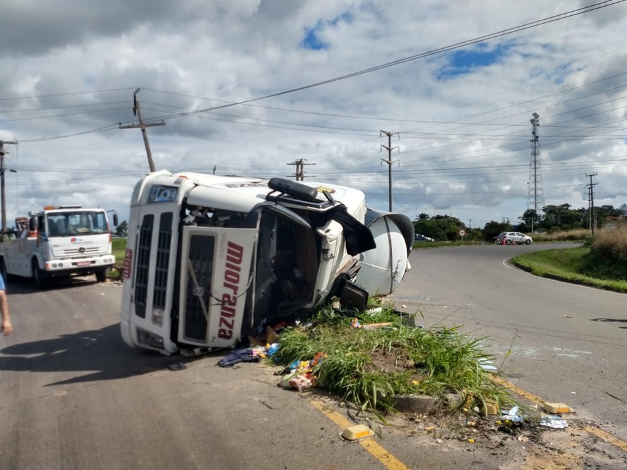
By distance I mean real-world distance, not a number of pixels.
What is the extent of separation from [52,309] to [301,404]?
988cm

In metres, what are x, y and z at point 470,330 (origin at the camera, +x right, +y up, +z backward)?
(2.58, -1.57, -9.30)

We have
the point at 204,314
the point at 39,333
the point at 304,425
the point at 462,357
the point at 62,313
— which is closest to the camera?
the point at 304,425

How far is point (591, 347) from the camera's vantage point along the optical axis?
26.6ft

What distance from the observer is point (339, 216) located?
306 inches

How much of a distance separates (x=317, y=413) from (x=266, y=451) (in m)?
0.84

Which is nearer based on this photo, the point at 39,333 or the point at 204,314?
the point at 204,314

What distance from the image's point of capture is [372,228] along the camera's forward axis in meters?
11.1

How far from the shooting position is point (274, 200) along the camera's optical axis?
7.38 metres

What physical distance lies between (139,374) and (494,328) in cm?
582

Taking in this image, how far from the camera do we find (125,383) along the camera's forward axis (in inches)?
253

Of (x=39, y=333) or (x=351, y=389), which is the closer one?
(x=351, y=389)

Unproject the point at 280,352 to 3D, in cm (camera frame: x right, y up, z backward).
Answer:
(-40, -143, -692)

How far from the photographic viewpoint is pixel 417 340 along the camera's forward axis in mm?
6428

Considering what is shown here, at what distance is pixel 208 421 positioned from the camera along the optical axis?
5.08 metres

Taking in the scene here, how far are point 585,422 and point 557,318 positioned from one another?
20.4 feet

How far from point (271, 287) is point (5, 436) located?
12.7 feet

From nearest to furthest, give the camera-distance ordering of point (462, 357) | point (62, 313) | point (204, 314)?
1. point (462, 357)
2. point (204, 314)
3. point (62, 313)

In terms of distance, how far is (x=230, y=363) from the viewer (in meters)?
6.88

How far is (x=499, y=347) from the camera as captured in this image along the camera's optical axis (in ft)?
26.2

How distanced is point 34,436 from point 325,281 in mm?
4112

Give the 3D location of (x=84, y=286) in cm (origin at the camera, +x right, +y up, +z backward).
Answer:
(-740, -165, -1828)
